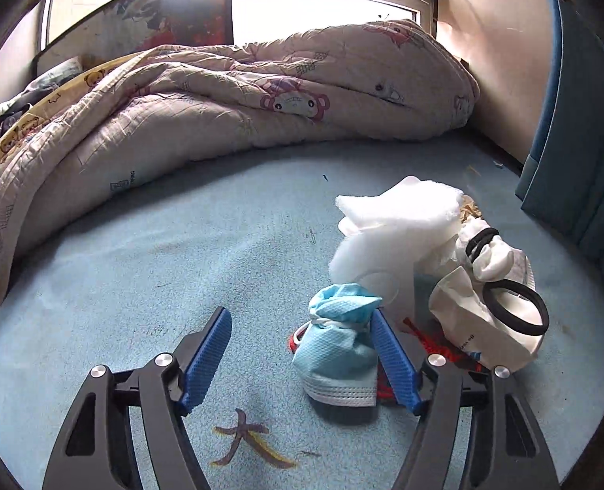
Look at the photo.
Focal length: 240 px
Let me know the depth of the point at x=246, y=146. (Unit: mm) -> 352 mm
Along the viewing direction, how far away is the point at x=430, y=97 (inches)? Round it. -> 13 in
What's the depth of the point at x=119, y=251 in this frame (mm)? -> 209 mm
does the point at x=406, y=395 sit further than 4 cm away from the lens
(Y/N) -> Y
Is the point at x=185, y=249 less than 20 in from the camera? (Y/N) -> Y
